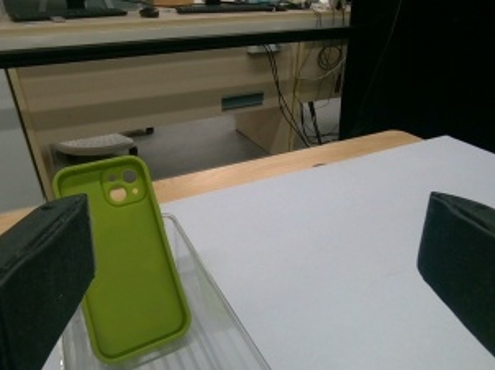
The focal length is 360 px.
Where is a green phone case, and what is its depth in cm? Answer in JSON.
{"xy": [135, 303], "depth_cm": 27.6}
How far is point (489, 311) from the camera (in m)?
0.073
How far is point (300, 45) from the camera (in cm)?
159.2
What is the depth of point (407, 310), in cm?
30.5
